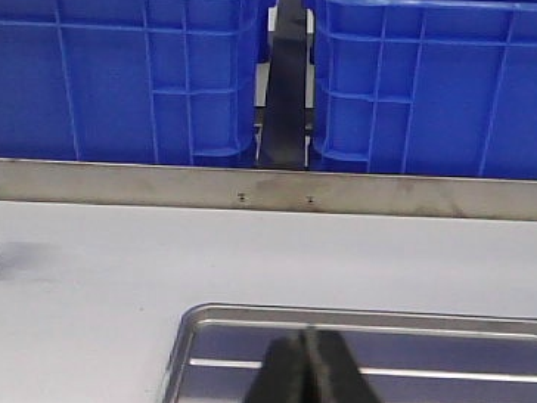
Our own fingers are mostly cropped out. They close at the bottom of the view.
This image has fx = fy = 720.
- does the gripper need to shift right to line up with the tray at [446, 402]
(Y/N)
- Y
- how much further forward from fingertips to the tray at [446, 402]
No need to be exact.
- 9 inches
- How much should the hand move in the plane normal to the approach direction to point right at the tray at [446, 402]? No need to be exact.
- right by 3 inches / down by 7 inches
